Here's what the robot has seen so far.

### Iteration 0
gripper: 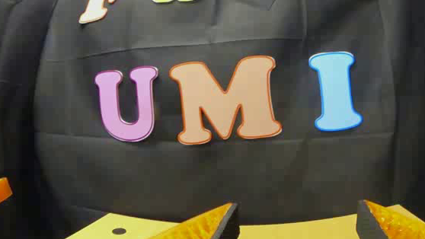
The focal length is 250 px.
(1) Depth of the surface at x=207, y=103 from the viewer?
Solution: ~84.1 cm.
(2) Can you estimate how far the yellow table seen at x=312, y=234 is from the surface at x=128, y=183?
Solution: ~68.1 cm.
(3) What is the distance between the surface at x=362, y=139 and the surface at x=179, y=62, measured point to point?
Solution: ~70.7 cm.
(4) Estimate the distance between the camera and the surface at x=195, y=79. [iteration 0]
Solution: ~85.0 cm.

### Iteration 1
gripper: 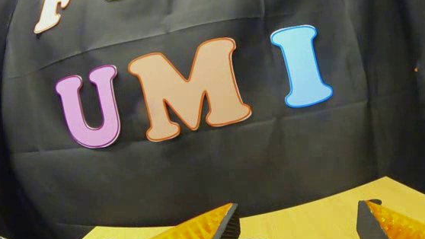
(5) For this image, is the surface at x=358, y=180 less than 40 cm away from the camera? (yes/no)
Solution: No.
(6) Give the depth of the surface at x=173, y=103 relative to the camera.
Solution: ~79.0 cm.
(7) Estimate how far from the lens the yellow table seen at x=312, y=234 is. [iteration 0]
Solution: ~64.4 cm.

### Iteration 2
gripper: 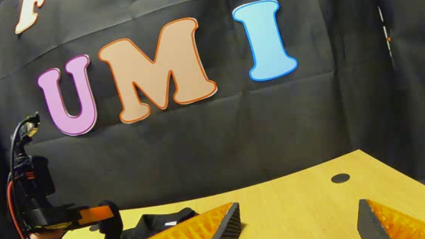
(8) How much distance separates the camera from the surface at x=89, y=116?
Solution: ~84.2 cm.
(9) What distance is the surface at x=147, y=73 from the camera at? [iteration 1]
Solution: ~79.3 cm.
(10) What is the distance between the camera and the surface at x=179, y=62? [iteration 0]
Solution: ~87.1 cm.
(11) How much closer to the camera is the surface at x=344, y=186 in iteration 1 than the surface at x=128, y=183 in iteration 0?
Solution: 15.8 cm.
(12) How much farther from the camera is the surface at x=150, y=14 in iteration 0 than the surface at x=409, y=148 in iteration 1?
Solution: 16.9 cm.
